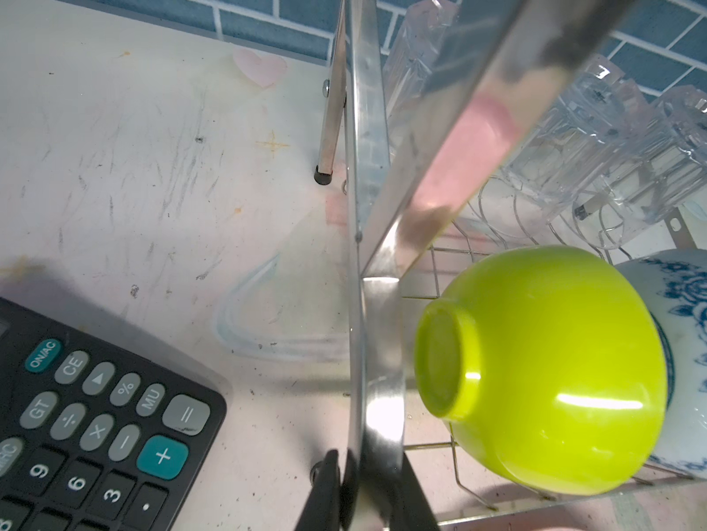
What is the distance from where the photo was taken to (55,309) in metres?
0.193

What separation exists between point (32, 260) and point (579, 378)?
0.308m

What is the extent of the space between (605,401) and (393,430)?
0.078 m

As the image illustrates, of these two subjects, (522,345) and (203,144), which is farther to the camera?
(203,144)

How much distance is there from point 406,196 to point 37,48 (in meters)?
0.377

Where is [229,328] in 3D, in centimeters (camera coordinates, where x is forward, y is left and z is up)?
(21.2, 8.7, -4.2)

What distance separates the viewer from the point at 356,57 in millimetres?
131

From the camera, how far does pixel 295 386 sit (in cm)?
20.5

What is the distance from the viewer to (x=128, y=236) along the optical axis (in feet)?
0.733

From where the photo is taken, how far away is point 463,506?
0.643 feet

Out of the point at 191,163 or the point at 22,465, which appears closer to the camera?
the point at 22,465

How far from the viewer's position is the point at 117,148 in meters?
0.251

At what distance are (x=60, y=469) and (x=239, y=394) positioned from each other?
0.287 ft

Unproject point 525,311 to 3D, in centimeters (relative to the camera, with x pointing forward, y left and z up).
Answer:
(11.0, -6.6, -1.7)

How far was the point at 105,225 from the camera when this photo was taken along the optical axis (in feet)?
0.733

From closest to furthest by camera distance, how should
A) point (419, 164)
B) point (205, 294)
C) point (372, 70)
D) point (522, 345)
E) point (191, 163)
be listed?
point (419, 164), point (522, 345), point (372, 70), point (205, 294), point (191, 163)

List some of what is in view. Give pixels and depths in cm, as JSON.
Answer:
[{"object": "calculator", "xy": [66, 414], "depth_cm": 15.5}]

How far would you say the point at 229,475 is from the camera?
0.577 ft
